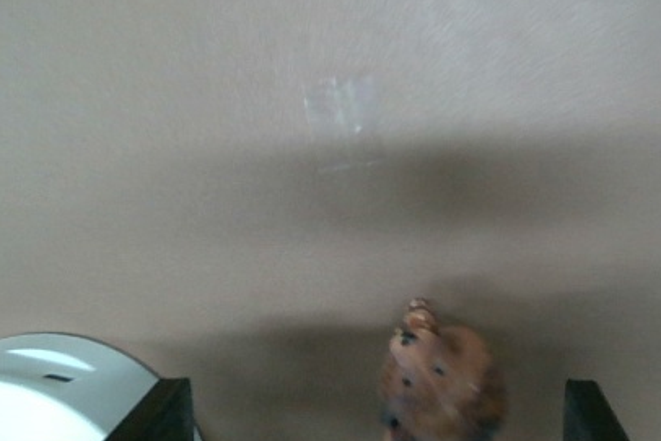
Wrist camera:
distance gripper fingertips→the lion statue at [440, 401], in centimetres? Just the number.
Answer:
1.6
